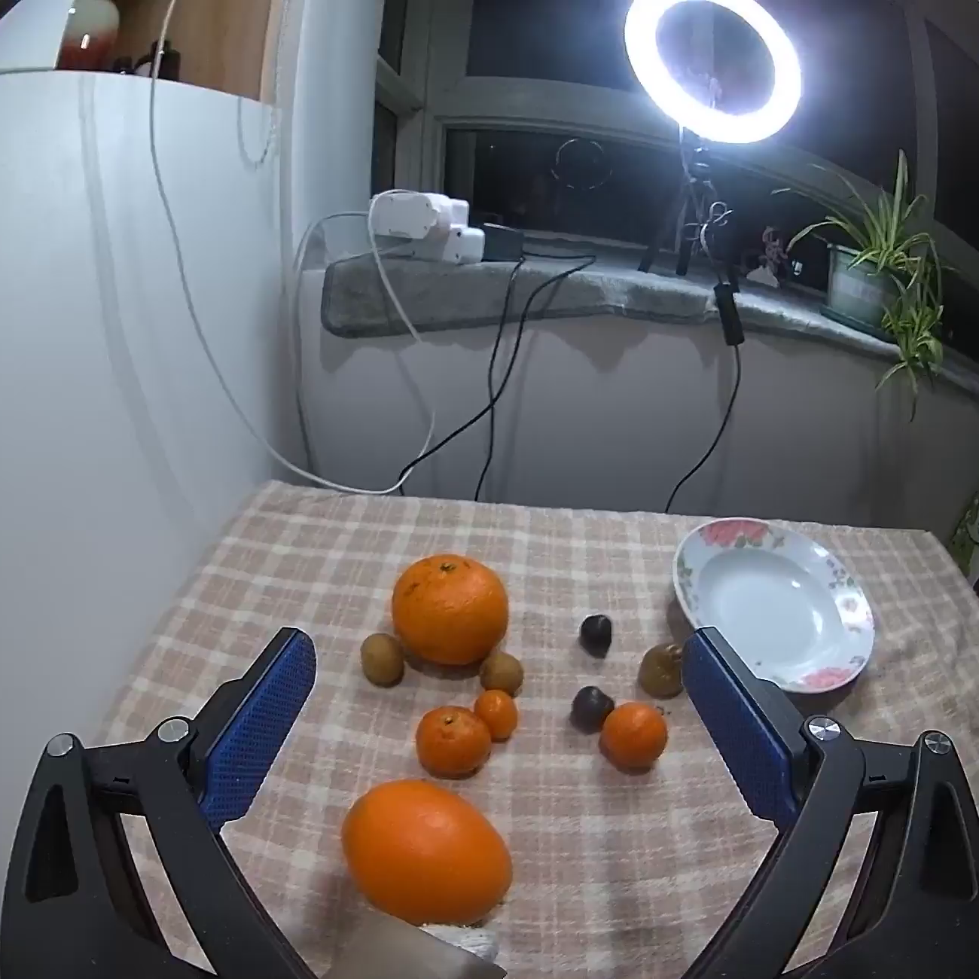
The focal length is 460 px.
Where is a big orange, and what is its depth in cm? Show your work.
Position in the image: (450, 608)
Endpoints: (390, 610), (508, 610)
Span in the image = 508 - 390 = 118 px
Physical span ~ 7.1 cm
Distance = focal length * physical span / span in the image = 460 * 7.1 / 118 = 27.7 cm
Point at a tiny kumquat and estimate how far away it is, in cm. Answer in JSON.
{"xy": [497, 712], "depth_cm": 23.8}
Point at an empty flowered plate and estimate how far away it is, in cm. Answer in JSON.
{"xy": [770, 602], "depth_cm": 32.2}
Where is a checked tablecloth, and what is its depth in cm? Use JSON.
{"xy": [583, 828], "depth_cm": 19.3}
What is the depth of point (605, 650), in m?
0.290
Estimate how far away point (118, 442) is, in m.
0.231
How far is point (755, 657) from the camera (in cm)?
27.9
